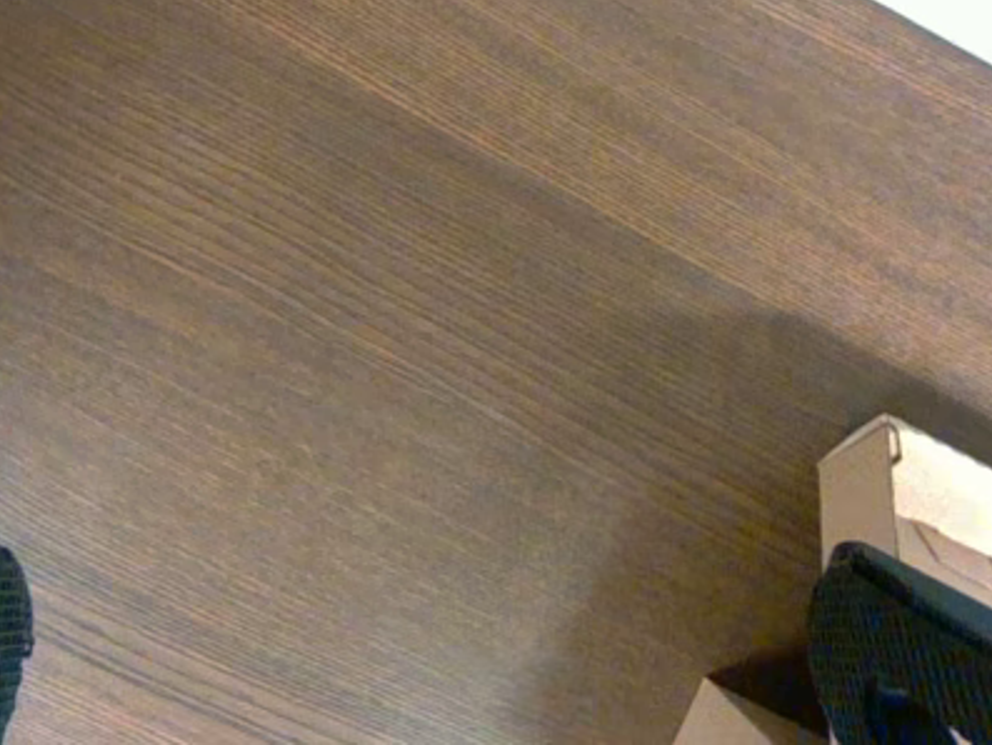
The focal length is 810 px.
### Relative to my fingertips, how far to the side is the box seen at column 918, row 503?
right 20.1cm

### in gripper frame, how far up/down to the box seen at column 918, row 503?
down 15.3cm

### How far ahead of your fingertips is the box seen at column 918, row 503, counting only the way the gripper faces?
19.3cm

